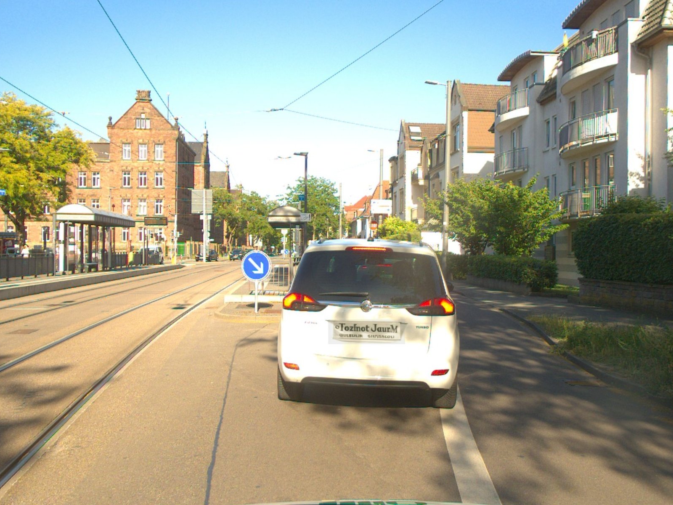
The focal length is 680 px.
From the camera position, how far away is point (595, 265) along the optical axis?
18.5 metres

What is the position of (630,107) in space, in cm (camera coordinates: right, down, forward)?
(1082, -505, 2492)

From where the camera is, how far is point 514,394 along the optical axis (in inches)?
300

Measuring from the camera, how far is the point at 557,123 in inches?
1239

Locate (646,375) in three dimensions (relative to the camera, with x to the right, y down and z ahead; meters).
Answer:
(3.73, 1.41, 8.18)

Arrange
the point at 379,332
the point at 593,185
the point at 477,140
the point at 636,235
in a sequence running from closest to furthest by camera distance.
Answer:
1. the point at 379,332
2. the point at 636,235
3. the point at 593,185
4. the point at 477,140

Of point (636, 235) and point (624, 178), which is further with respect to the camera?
point (624, 178)

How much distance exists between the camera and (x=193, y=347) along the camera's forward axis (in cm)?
1069

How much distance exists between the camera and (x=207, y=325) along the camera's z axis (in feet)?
44.3

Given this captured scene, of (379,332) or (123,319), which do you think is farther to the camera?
(123,319)

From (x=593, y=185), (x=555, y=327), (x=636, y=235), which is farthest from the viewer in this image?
(x=593, y=185)

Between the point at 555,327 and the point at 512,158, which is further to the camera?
the point at 512,158

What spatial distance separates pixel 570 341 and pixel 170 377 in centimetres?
649

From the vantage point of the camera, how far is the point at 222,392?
7.34m

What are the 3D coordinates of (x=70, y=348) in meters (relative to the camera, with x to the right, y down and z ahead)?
(-4.12, 1.41, 10.54)

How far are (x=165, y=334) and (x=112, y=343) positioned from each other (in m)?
1.35

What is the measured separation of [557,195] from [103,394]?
2758cm

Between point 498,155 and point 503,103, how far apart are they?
3.87m

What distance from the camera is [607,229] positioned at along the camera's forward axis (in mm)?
17416

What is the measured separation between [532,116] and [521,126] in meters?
1.51

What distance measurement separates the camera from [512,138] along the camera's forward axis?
3831cm

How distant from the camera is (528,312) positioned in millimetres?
16804

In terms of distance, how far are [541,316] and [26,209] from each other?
46755 millimetres
